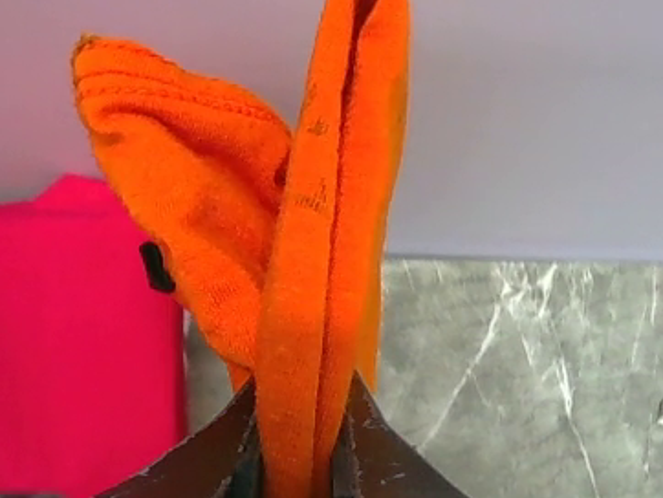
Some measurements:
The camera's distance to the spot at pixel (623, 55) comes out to 24 centimetres.
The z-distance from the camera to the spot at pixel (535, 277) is 41 centimetres.
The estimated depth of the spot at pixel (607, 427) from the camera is 39 centimetres.
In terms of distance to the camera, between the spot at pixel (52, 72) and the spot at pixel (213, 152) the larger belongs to the spot at pixel (52, 72).
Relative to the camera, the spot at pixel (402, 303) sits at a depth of 39 centimetres.
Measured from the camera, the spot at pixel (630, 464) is 38 centimetres away.
